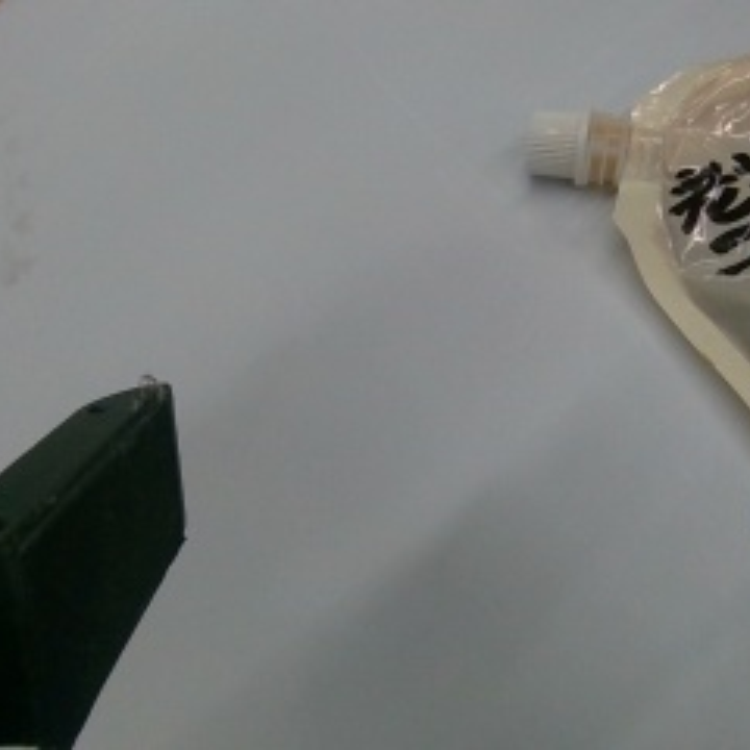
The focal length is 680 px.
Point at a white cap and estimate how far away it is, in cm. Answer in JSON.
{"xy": [560, 129], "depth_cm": 18.4}
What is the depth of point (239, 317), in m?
0.19
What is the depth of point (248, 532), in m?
0.16
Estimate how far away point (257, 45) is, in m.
0.26
